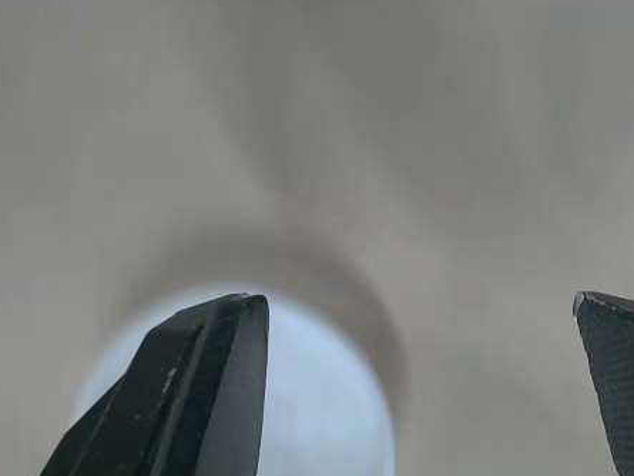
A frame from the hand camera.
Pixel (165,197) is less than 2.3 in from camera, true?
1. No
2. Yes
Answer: 1
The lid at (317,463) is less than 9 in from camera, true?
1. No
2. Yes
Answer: 2
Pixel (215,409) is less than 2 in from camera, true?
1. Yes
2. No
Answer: 2
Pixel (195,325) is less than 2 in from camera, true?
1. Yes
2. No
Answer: 2
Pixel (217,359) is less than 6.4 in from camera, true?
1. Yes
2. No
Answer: 1
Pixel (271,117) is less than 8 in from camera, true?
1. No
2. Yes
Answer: 2
